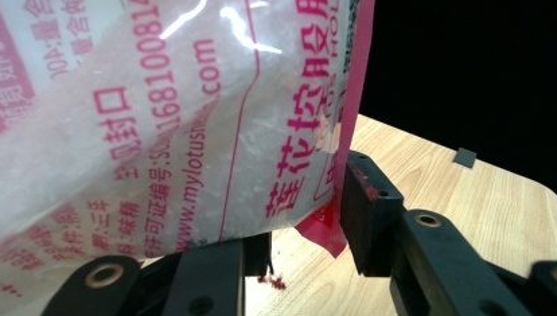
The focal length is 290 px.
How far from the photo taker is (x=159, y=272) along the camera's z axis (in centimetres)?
6.3

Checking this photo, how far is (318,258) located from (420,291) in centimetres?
14.0

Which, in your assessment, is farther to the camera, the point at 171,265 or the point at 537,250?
the point at 537,250

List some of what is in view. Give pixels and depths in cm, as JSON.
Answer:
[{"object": "bag", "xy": [160, 131], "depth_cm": 5.3}]

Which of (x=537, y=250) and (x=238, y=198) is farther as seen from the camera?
(x=537, y=250)

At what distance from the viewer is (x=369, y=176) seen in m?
0.084

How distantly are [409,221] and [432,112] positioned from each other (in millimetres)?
506

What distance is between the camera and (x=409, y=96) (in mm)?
523

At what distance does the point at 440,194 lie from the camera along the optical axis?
282 millimetres

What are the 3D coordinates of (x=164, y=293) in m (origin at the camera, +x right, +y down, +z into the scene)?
(-0.024, 0.029, 0.061)

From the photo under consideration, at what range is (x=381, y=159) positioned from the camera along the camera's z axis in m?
0.324

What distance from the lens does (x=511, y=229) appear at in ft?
0.824

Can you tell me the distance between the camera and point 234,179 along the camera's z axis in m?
0.061

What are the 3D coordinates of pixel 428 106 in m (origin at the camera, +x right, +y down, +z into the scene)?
(0.262, -0.089, 0.508)

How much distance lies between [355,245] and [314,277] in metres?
0.117

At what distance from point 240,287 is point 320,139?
0.118 feet

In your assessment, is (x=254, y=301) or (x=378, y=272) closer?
(x=378, y=272)

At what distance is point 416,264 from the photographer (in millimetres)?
62
